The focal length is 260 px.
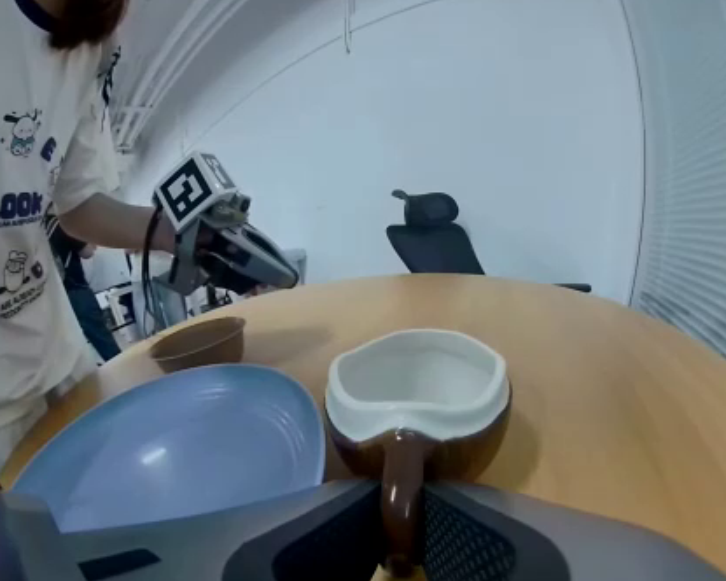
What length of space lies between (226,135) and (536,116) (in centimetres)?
188.0

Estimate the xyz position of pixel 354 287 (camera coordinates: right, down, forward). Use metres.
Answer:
(-0.021, -0.006, 0.624)

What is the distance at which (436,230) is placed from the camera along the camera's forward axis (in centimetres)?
105.3

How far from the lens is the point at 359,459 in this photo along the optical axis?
10.3 cm

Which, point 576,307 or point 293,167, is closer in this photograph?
point 576,307

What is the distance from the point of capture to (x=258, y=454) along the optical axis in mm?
159

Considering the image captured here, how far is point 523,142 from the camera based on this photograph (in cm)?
94.9

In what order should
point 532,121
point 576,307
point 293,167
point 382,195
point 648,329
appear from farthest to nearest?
point 293,167
point 382,195
point 532,121
point 576,307
point 648,329

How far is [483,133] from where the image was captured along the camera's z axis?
3.384ft

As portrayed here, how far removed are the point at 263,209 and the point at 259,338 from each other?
164.1cm

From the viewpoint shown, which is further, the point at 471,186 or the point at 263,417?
the point at 471,186

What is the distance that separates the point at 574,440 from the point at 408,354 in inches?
5.38

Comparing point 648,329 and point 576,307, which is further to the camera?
point 576,307

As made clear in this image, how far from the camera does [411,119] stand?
1166 millimetres

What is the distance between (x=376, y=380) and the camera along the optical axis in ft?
0.492

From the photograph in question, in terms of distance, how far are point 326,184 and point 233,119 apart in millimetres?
907

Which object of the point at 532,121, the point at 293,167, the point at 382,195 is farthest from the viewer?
the point at 293,167

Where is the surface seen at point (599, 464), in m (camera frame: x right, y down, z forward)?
(0.149, 0.106, 0.103)

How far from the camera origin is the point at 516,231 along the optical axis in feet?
3.474

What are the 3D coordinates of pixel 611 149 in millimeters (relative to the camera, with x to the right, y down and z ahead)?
(932, -619, 739)

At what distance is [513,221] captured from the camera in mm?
1057

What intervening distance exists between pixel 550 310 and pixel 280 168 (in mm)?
1673

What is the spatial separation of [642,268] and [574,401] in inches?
33.52
